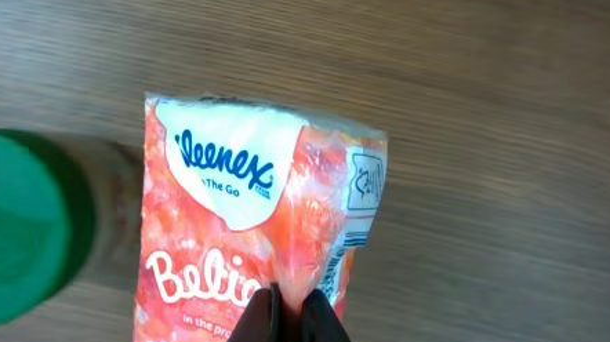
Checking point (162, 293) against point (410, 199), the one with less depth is point (162, 293).
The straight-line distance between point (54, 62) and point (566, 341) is 0.30 m.
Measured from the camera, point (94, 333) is 0.23 m away.
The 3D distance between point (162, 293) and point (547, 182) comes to 0.21 m.
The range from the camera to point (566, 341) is 0.24 m.
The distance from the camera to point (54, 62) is 0.22 m.
